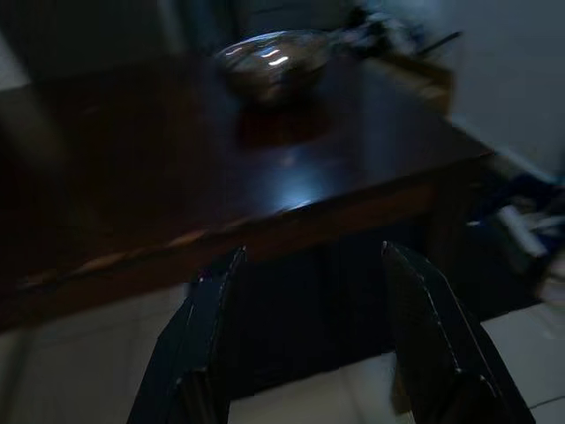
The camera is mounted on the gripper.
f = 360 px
I want to know how far the spot at (184, 230) is from the spot at (145, 284).
Options: 3.7 centimeters | 6.6 centimeters | 12.1 centimeters | 22.0 centimeters
6.6 centimeters
In terms of distance to the camera, which is greater: the spot at (440, 220) or the spot at (145, 284)?
Options: the spot at (145, 284) | the spot at (440, 220)
the spot at (440, 220)
How far apart, point to point, are the spot at (237, 157) and the spot at (424, 308)?
Options: 18.1 centimeters | 25.3 centimeters | 35.5 centimeters | 12.9 centimeters
35.5 centimeters
